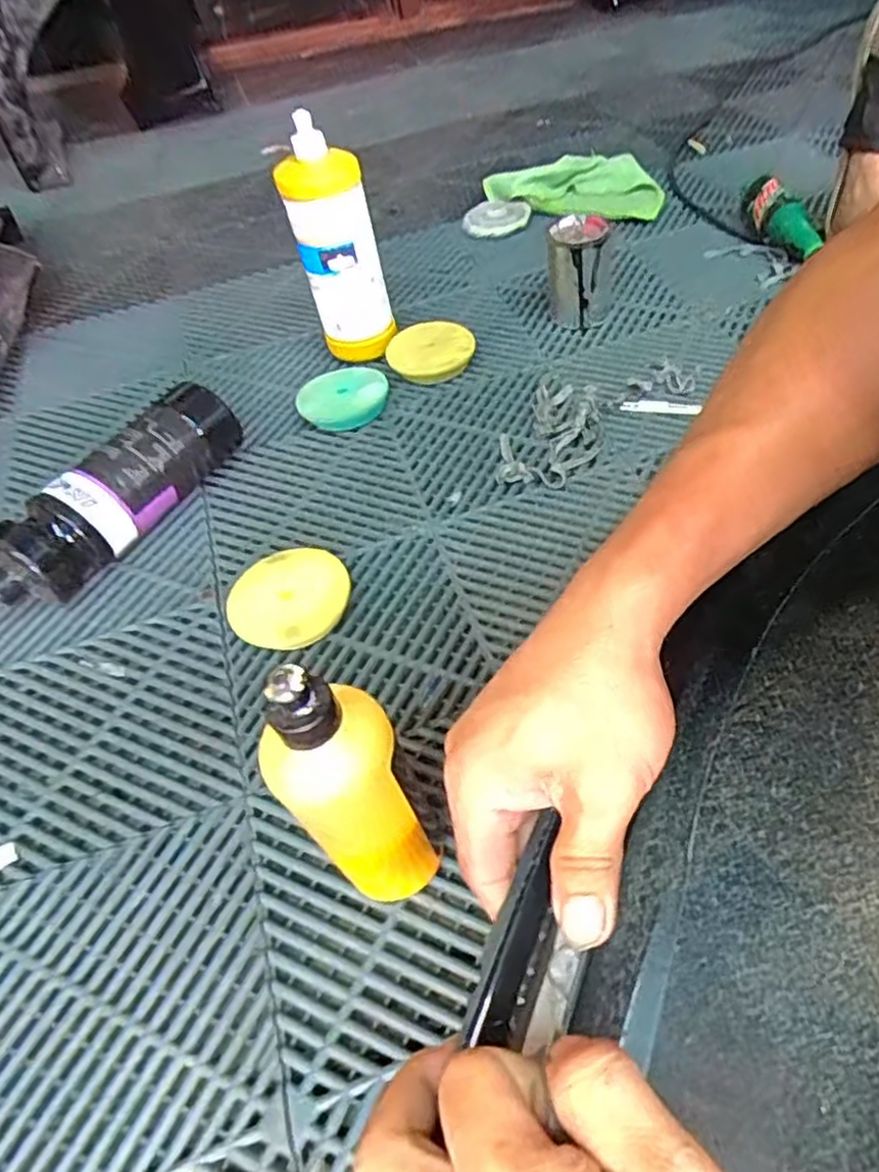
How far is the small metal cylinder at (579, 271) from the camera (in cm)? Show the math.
Endpoints: (578, 214), (578, 329)
Actual size ≈ 13.4 cm
Size in pixels = 329 - 214 = 115 px
Focal length ≈ 720 px
Depth = focal length * actual size / size in pixels = 720 * 13.4 / 115 = 83.9 cm
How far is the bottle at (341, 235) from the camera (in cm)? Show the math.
Endpoints: (296, 109), (378, 358)
Actual size ≈ 28.2 cm
Size in pixels = sqrt((378 - 296)^2 + (358 - 109)^2) = 262 px
Depth = focal length * actual size / size in pixels = 720 * 28.2 / 262 = 77.5 cm
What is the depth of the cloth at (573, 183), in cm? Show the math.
Endpoints: (483, 190), (664, 190)
Actual size ≈ 26.1 cm
Size in pixels = 664 - 483 = 181 px
Depth = focal length * actual size / size in pixels = 720 * 26.1 / 181 = 103.8 cm
